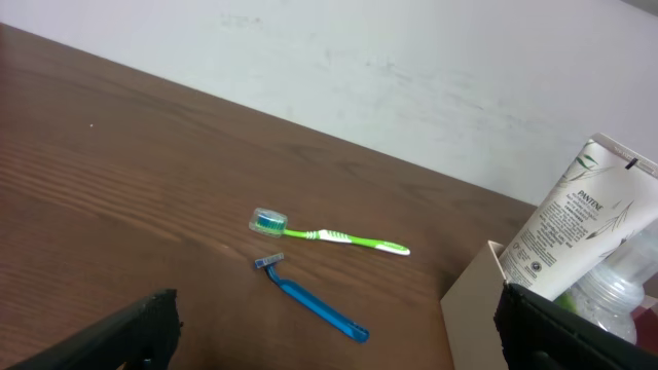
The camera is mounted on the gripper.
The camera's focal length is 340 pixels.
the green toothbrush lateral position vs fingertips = 2.5 inches left
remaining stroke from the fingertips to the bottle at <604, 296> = 4.5 inches
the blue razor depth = 11.1 inches
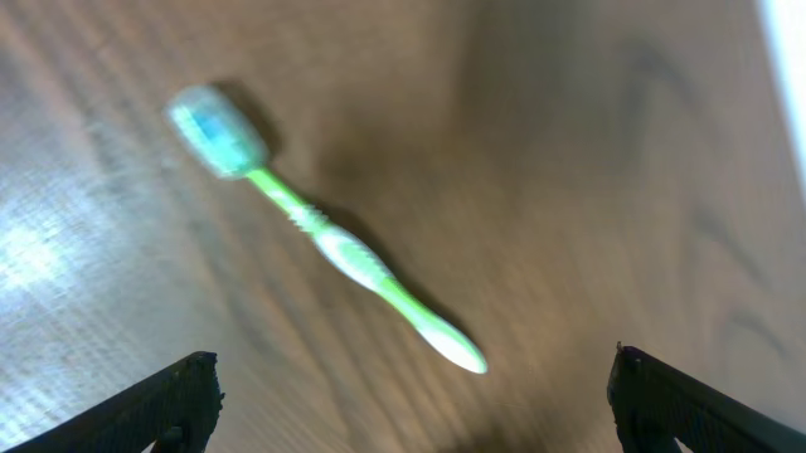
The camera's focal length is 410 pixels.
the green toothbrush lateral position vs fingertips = 2.7 inches left
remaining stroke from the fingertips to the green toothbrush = 3.2 inches
